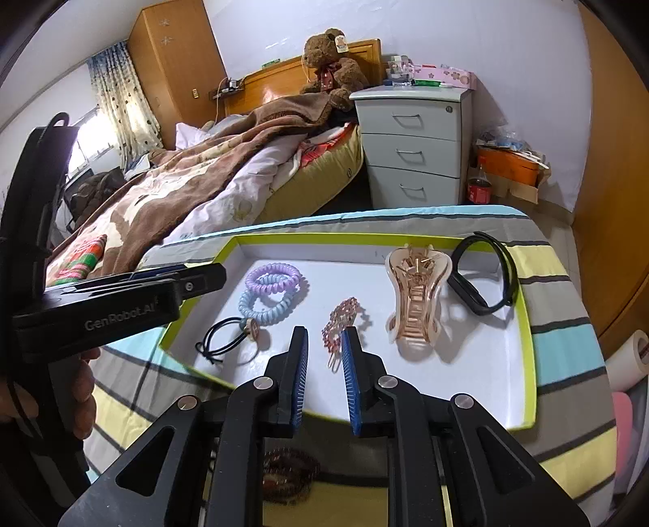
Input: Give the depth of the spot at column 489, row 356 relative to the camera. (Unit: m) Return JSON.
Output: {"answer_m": 0.145}
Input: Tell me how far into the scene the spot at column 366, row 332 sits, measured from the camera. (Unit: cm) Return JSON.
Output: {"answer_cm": 18.5}
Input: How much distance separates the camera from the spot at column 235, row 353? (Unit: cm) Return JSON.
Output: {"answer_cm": 19.5}
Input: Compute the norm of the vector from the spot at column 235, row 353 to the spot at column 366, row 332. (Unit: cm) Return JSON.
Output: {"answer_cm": 11.0}
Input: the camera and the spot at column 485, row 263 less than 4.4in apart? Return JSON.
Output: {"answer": false}
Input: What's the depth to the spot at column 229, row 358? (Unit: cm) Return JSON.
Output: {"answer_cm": 19.3}
